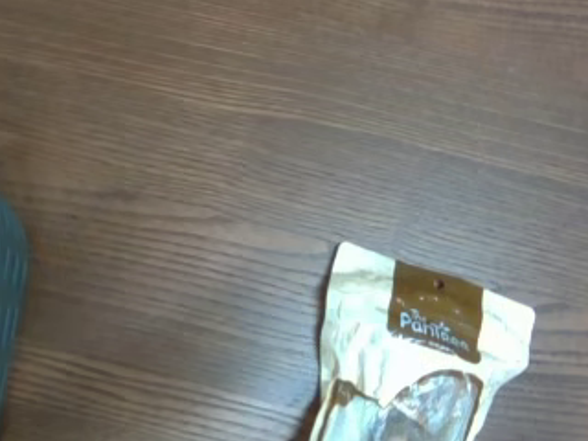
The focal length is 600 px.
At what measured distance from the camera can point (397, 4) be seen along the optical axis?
1.612ft

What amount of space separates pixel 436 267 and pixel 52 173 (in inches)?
11.57

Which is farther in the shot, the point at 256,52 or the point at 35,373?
the point at 256,52

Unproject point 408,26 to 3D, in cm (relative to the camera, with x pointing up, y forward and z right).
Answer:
(15.2, 48.9, 8.9)

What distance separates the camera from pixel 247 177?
450 mm

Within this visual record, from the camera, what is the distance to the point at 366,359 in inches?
16.11

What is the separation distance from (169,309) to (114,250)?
59mm

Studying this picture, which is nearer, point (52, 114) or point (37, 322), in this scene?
point (37, 322)

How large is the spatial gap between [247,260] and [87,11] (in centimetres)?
22.9

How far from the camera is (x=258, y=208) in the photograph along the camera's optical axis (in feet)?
1.46

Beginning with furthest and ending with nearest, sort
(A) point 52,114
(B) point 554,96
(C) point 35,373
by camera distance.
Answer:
1. (B) point 554,96
2. (A) point 52,114
3. (C) point 35,373

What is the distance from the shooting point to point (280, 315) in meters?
0.43

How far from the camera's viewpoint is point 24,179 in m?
0.43

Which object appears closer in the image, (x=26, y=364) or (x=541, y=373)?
(x=26, y=364)

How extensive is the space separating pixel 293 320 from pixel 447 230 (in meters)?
0.14

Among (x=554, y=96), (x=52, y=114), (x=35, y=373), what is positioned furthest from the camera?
(x=554, y=96)

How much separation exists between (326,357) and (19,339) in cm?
21.9

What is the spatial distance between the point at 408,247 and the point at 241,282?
0.419ft

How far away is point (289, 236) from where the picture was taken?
445 millimetres

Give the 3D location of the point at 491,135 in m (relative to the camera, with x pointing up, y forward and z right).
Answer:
(0.065, 0.479, 0.151)

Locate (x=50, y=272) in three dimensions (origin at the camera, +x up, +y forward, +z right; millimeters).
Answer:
(-38, 419, -177)

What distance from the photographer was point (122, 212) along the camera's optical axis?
433 millimetres

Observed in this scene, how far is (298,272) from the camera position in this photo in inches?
17.34
